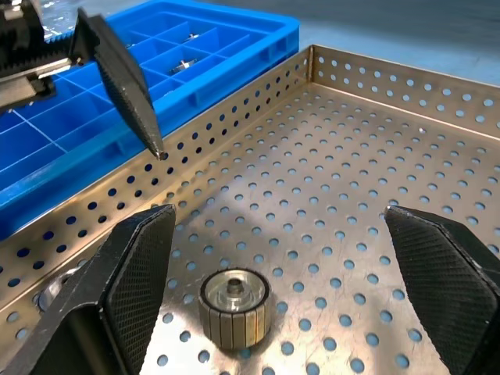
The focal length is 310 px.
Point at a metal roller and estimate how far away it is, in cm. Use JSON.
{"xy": [235, 301], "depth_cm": 14.7}
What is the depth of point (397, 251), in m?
0.10
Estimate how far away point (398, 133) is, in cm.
26.2
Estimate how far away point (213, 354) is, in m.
0.16
